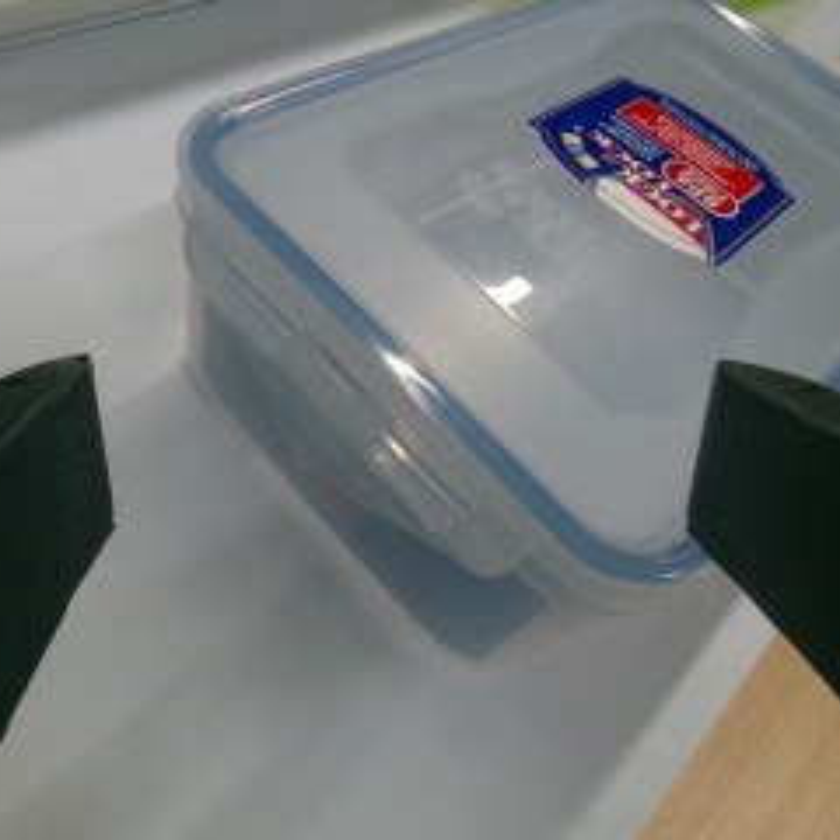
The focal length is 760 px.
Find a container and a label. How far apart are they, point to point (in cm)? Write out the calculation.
Container: at (568, 201), depth ≈ 15.2 cm
Label: at (663, 166), depth ≈ 16.8 cm
Gap in the image plane ≈ 2.8 cm
Depth gap = 16.8 - 15.2 = 1.6 cm
Straight-line distance = √(gap in the image plane² + depth gap²) = √(2.8² + 1.6²) = 3.2 cm
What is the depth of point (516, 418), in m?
0.123
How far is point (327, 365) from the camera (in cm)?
12.9
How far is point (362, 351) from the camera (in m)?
0.124
